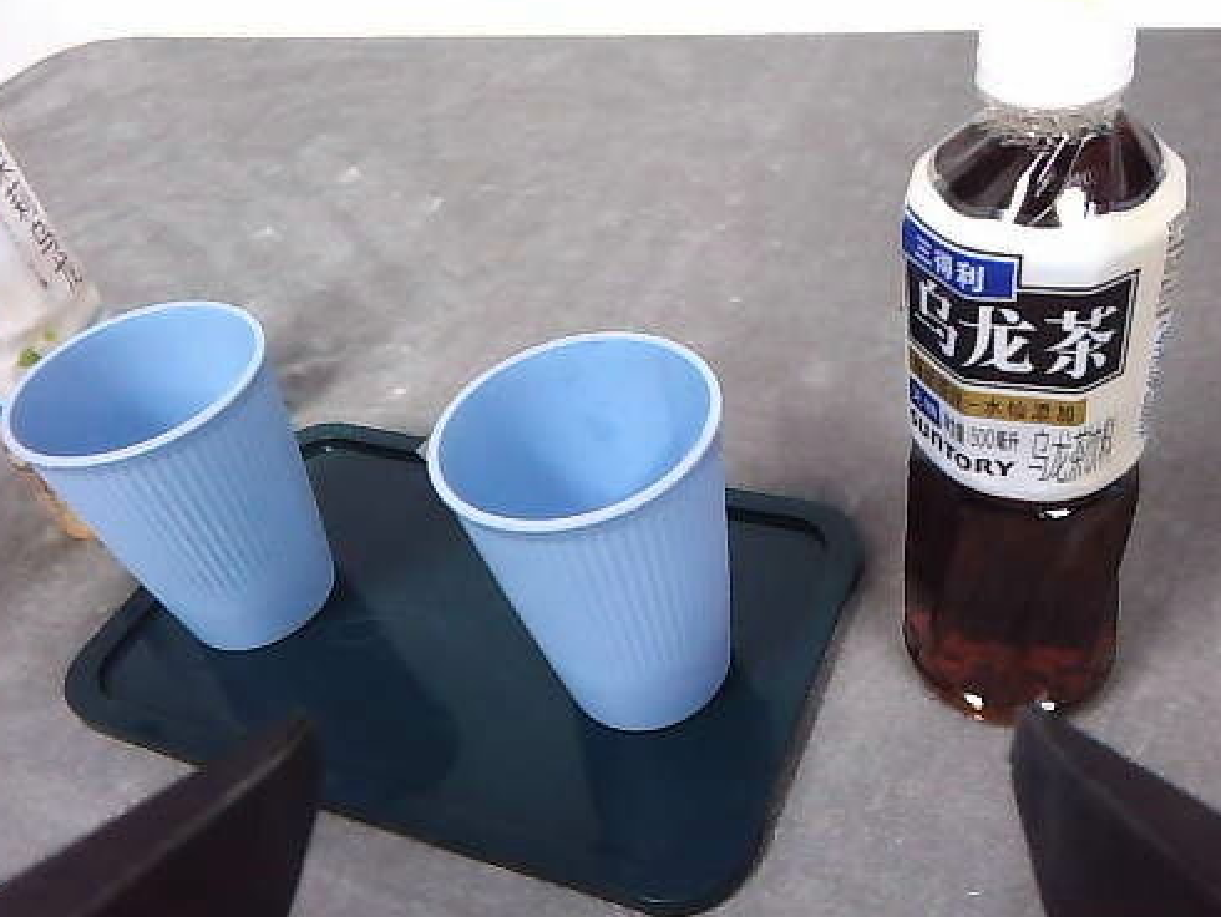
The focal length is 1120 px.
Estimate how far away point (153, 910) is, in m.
0.089
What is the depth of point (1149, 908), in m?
0.093
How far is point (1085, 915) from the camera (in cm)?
10.5
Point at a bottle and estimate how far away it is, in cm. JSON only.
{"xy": [1040, 230], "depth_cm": 22.2}
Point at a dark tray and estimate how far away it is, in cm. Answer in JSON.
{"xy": [459, 748], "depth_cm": 36.3}
